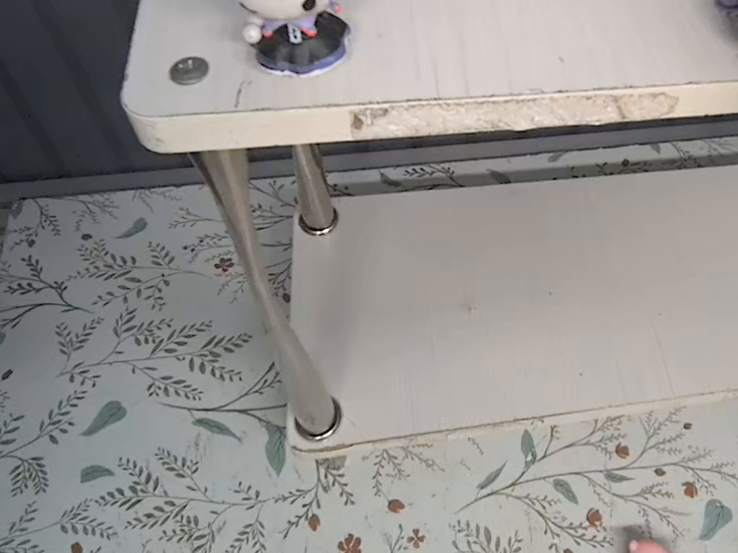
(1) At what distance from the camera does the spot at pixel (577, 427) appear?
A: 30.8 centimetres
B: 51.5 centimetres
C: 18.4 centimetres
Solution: B
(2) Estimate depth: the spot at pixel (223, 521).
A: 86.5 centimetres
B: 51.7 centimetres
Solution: B
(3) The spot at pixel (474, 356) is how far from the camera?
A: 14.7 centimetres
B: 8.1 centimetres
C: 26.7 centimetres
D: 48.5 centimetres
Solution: D
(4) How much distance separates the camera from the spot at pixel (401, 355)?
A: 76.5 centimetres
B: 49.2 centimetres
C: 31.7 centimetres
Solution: B
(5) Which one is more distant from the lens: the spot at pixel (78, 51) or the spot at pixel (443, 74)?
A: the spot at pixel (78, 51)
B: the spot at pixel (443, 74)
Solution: A
